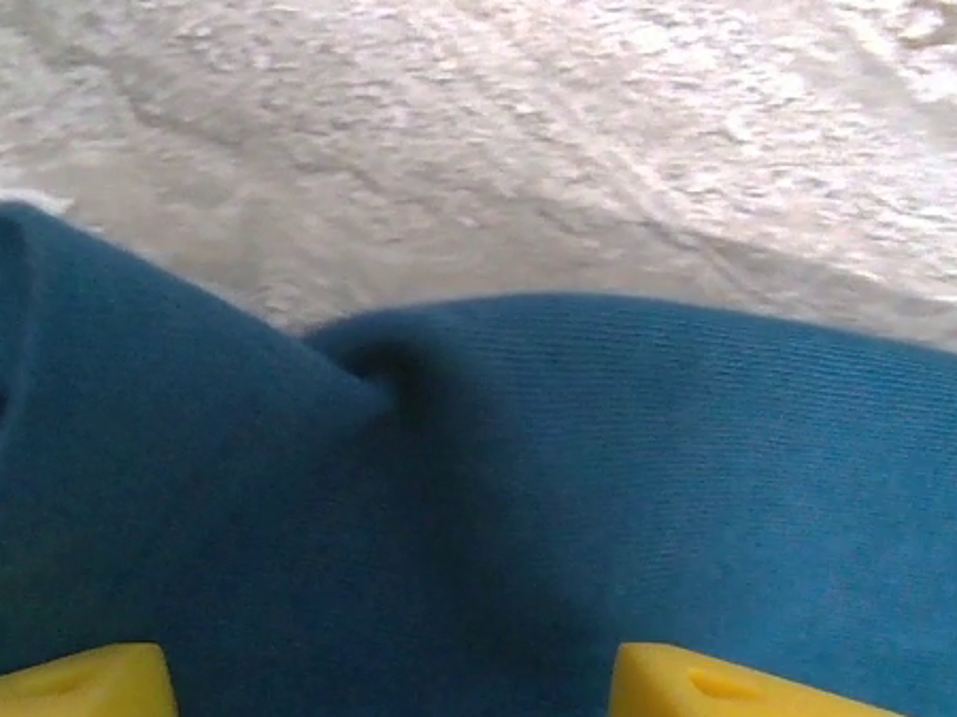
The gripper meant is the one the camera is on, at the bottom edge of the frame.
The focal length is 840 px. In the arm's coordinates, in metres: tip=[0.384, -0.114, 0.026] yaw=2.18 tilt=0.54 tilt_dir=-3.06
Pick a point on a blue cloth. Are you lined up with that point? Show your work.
Blue cloth: pixel (390, 530)
Going straight down, the gripper lands at: (381, 686)
Offset right in the picture: about 0.000 m
Offset up in the picture: about 0.019 m
Picture right, in the arm's axes = (cos(yaw), sin(yaw)) = (cos(2.18), sin(2.18)) = (-0.572, 0.820)
Picture up, in the arm's axes = (-sin(yaw), cos(yaw)) = (-0.820, -0.572)
Move = offset right * picture right + offset up * picture up = 0.000 * (-0.572, 0.820) + 0.019 * (-0.820, -0.572) = (-0.016, -0.011) m
New position = tip + move = (0.384, -0.114) + (-0.016, -0.011) = (0.368, -0.125) m
Distance to move = sqrt((-0.016)^2 + (-0.011)^2) = 0.019 m
Lined up (within 0.02 m)? 0.019 < 0.02, so yes
